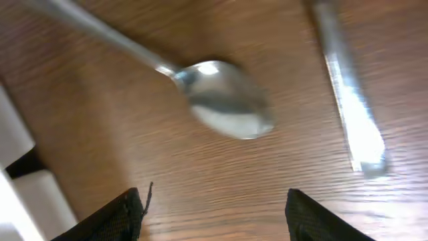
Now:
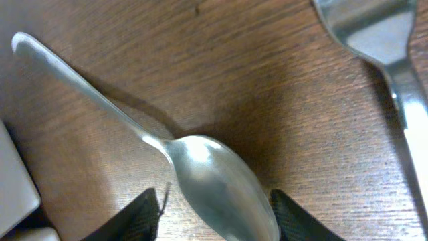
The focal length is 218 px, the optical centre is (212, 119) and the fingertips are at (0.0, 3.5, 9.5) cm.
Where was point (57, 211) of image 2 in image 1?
[54, 154]
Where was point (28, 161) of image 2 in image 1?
[23, 106]
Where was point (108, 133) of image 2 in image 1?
[110, 67]
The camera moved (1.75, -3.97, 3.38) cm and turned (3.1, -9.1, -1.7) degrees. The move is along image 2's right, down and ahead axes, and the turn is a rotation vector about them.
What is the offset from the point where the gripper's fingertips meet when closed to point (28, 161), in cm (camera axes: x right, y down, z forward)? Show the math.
Same point in image 1: (23, 106)
Lens distortion: small
Without the rotation = (23, 106) rotated by (-3.1, 9.1, 1.7) degrees = (77, 114)
Parallax in x = 77 - 28 = 49 px
Pixels from centre = 77 - 212 = -135 px
Depth = (focal length * move right - pixels from centre * move ahead) / parallax = (218 * 1.75 - (-135) * 3.38) / 49 = (381.5 - (-456.3)) / 49 = 837.8 / 49 = 17.1 cm
Right of the camera: about -14.6 cm
Down from the camera: about 3.3 cm
Offset = (right, down, depth) - fingertips = (-14.6, 3.3, 17.1) - (0.0, 3.5, 9.5) = (-14.6, -0.2, 7.6) cm
Would closing now pinch that exact spot? no
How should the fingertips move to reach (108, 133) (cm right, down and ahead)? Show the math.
Same point in image 1: (110, 67)
Lens distortion: small
Without the rotation = (110, 67) rotated by (-3.1, 9.1, 1.7) degrees = (152, 80)
Parallax in y = 80 - 133 = -53 px
Pixels from centre = 80 - 119 = -39 px
Depth = (focal length * move down - pixels from centre * move ahead) / parallax = (218 * (-3.97) - (-39) * 3.38) / (-53) = (-865.46 - (-131.82)) / (-53) = -733.64 / (-53) = 13.8 cm
Right of the camera = (x - centre x) * depth / focal length = (108 - 212) * 13.8 / 218 = -6.6 cm
Down from the camera = (y - centre y) * depth / focal length = (133 - 119) * 13.8 / 218 = 0.9 cm
Offset = (right, down, depth) - fingertips = (-6.6, 0.9, 13.8) - (0.0, 3.5, 9.5) = (-6.6, -2.6, 4.3) cm
Would closing now pinch that exact spot? no
